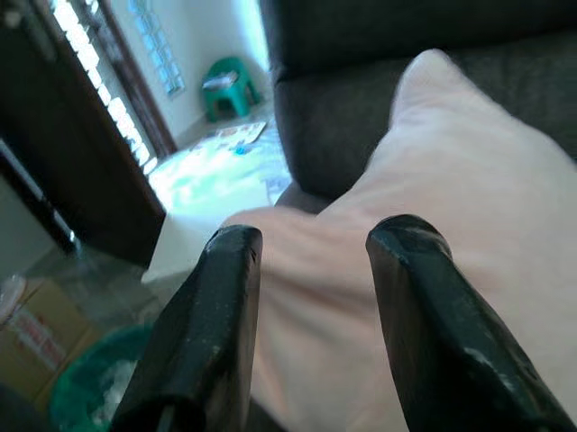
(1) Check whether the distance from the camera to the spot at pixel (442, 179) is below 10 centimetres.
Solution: No.
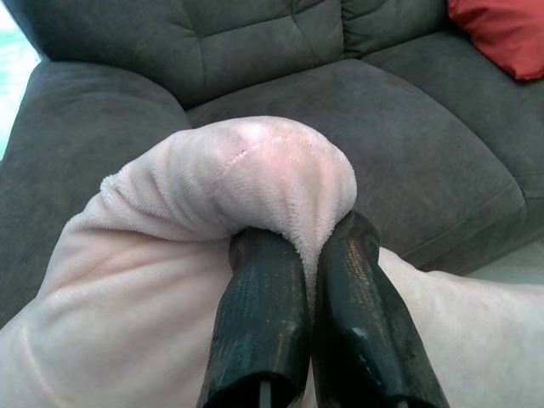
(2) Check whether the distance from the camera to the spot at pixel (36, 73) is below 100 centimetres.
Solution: Yes.
